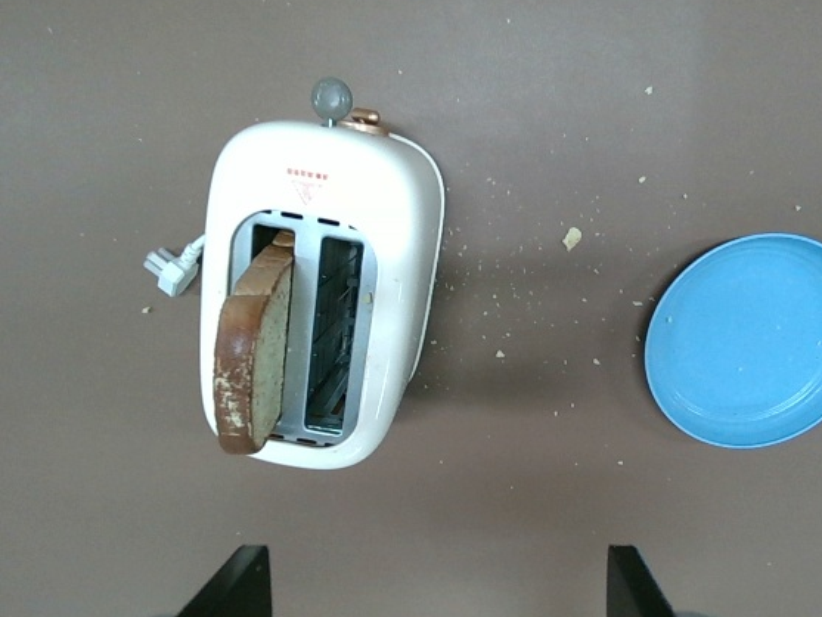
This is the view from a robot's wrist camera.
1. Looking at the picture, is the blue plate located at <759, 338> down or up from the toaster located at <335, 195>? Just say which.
Down.
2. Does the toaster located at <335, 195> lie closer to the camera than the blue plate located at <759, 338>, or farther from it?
Closer.
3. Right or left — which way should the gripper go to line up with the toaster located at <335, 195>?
Left.
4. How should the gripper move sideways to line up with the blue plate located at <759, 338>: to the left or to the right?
Right.
